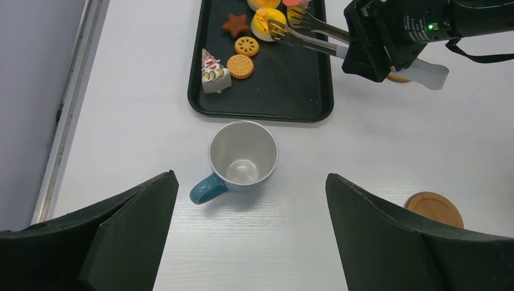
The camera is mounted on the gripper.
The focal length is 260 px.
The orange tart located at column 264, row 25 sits 16 in from the gripper's fingertips.
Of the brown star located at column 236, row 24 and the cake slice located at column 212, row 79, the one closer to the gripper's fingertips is the cake slice.
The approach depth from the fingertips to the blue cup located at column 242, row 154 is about 6 in.
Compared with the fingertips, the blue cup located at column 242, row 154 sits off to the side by 1 in left.
